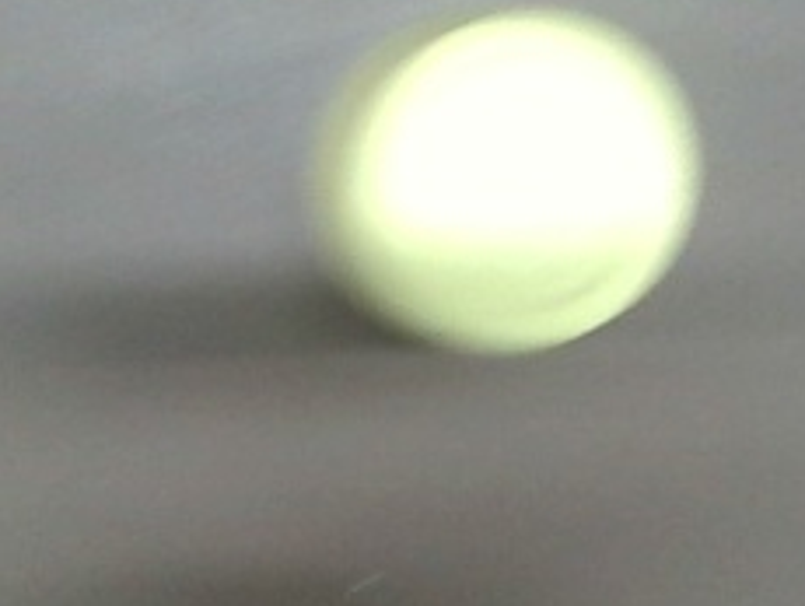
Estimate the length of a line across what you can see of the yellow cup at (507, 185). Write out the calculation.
True span ≈ 5.7 cm
Edges: (462, 24), (553, 344)
Span in pixels = √((553 - 462)² + (344 - 24)²) = 333 px
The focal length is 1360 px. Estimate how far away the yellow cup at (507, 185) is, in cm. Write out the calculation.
Depth = focal length × true span / span in pixels = 1360 × 5.7 / 333 = 23.3 cm
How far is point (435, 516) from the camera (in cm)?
32.2
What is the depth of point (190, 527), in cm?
32.0
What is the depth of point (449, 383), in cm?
31.8
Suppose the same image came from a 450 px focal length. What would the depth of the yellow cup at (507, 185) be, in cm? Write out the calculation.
Depth = focal length × true span / span in pixels = 450 × 5.7 / 333 = 7.7 cm
